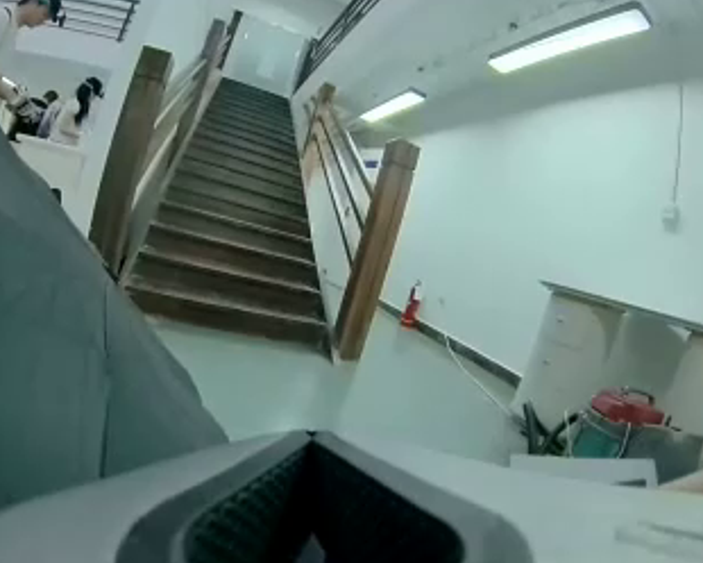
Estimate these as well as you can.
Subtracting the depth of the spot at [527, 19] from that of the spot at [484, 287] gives eighty-five centimetres.
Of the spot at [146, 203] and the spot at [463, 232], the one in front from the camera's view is the spot at [146, 203].
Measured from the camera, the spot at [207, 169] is two hundred sixty-five centimetres away.
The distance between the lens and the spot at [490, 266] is two hundred eighty centimetres.
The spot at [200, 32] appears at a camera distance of two hundred forty-two centimetres.
